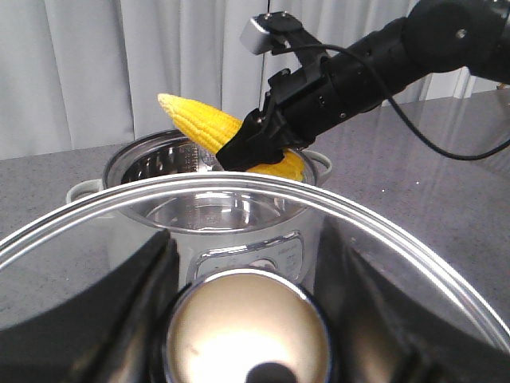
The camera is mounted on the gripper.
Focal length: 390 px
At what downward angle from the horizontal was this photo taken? 32 degrees
